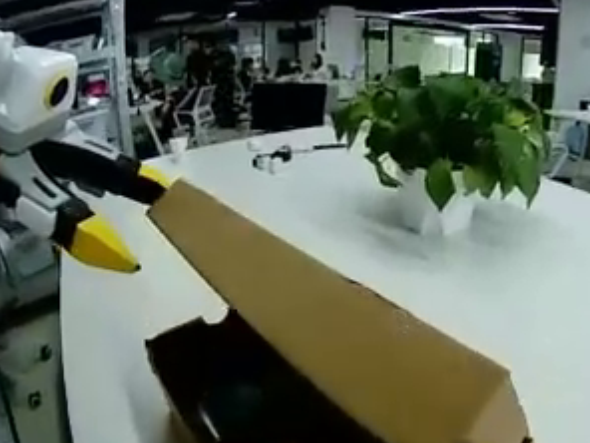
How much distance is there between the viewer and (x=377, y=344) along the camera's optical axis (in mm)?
129

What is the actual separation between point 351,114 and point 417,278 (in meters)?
0.30

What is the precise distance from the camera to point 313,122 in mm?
2932

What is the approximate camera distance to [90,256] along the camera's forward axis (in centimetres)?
23.0

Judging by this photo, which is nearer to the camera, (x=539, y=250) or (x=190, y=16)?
(x=539, y=250)

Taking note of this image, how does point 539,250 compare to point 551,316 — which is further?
point 539,250

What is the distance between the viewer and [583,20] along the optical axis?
4046 millimetres

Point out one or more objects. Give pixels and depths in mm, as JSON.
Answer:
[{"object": "potted green plant", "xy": [441, 138], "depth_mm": 607}]

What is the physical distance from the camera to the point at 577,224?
0.72 metres

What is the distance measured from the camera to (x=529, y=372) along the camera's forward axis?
375 mm

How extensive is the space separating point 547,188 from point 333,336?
3.358 ft

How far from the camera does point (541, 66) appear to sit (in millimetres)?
4909

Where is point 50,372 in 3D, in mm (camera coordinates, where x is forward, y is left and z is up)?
(1562, 1125, -609)

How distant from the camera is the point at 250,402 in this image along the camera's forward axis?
0.34 metres

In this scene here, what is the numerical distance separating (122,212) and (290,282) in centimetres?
95.3

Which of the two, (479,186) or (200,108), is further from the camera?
(200,108)

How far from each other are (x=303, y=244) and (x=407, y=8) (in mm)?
6443

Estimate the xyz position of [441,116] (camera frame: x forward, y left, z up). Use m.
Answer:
(0.565, -0.204, 0.155)
